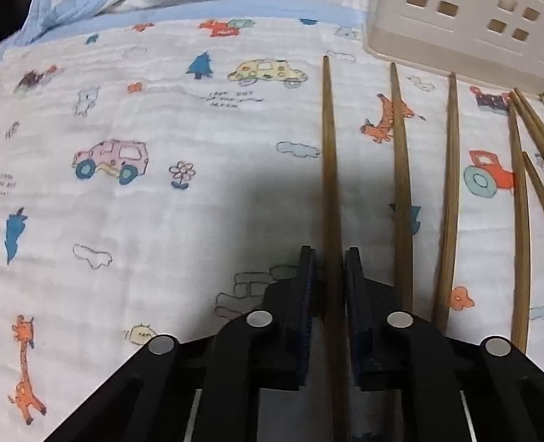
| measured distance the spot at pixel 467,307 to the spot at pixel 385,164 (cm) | 8.2 |
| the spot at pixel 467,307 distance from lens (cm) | 11.7 |
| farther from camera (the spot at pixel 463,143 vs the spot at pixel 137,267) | spot at pixel 463,143 |
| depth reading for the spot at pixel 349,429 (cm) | 9.8 |
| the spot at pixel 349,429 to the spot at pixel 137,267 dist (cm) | 10.5 |
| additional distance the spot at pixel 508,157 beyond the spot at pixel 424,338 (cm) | 8.5 |
